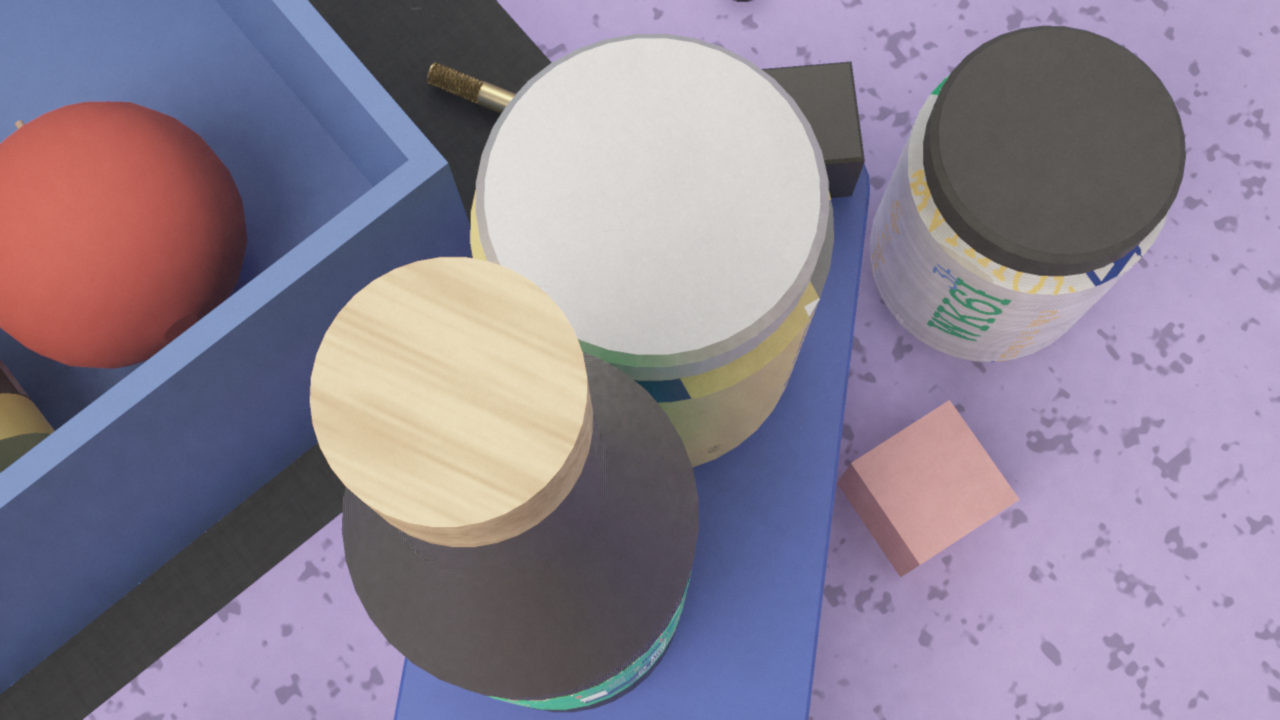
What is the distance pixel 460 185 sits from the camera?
0.50 metres

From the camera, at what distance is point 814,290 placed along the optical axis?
0.31 metres

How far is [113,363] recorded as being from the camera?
1.452ft

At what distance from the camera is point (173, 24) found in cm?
51.0

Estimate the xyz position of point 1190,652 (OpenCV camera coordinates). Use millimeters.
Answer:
(167, 89, 460)

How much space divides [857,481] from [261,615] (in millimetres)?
186

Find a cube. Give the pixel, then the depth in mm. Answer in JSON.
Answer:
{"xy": [925, 488], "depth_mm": 438}

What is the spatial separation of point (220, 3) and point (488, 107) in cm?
9.7

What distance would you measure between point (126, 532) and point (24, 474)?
0.237 feet

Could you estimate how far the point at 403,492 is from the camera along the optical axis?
0.16 meters

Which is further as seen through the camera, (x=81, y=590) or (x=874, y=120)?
(x=874, y=120)

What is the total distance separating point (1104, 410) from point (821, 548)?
138 mm

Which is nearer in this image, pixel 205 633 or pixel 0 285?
pixel 0 285

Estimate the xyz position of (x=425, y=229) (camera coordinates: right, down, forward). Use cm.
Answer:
(-5.6, -3.4, 39.7)

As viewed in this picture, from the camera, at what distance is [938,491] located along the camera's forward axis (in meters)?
0.44

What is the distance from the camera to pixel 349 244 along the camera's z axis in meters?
0.37

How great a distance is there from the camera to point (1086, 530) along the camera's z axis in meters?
0.47

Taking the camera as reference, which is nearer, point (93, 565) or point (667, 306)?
point (667, 306)
